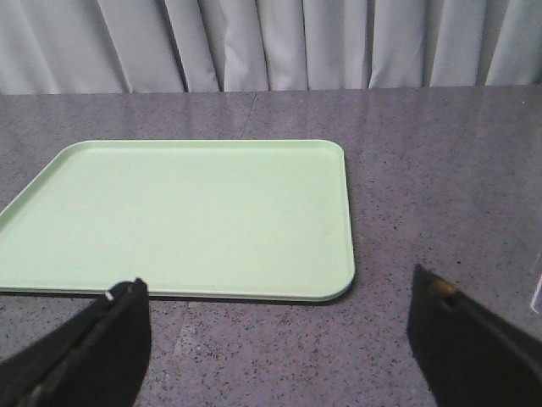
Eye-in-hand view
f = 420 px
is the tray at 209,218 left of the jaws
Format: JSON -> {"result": true}
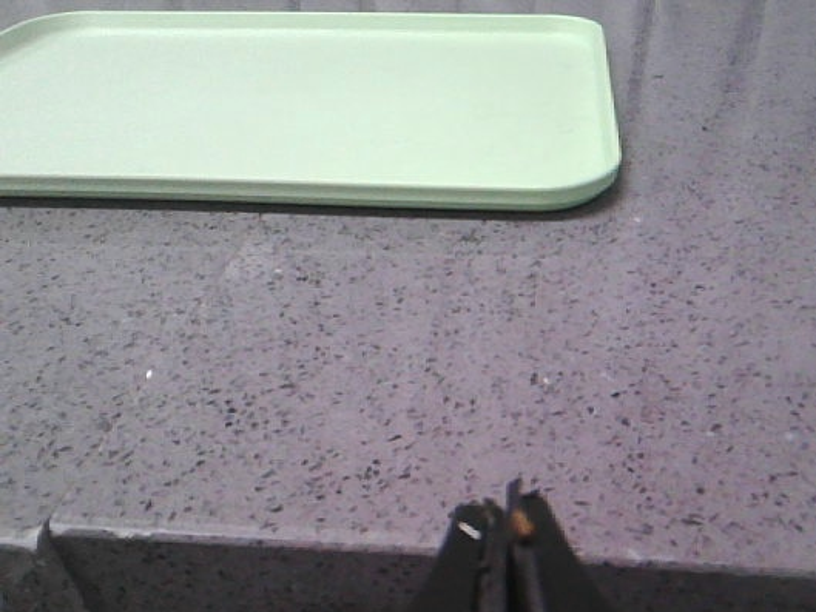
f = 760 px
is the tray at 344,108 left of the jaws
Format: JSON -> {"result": true}
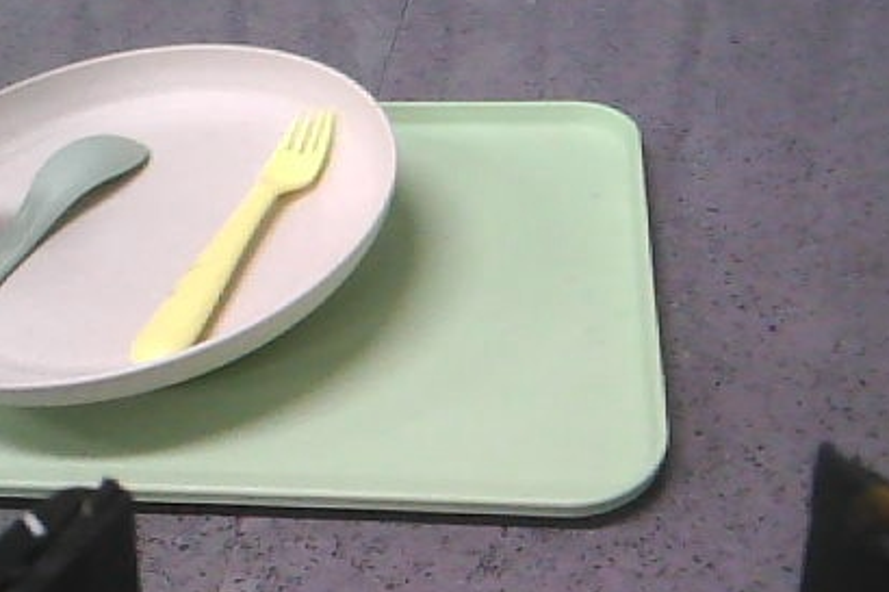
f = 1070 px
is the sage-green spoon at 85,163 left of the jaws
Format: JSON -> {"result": true}
